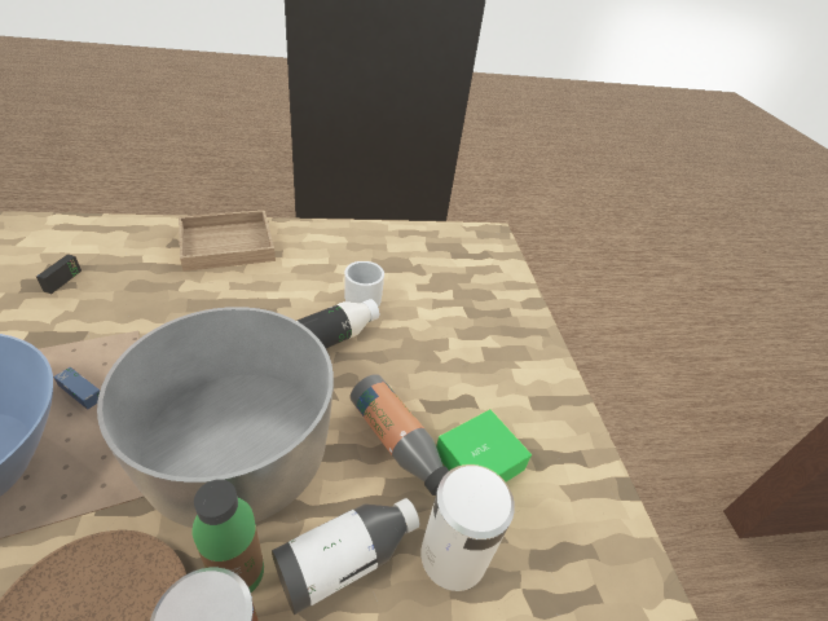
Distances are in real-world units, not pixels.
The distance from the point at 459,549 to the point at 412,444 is 14 cm.
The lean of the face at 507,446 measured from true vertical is 90 deg.
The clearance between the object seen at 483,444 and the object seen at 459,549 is 3 cm.
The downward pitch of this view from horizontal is 42 deg.
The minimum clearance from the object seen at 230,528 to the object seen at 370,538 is 1 cm.
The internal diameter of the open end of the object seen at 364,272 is 5 cm.
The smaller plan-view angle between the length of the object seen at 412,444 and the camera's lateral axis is 54 deg.
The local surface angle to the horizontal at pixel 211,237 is 0 deg.
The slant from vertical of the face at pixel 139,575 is 90 deg.
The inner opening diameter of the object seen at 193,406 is 21 cm.
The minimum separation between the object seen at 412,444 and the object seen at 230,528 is 16 cm.
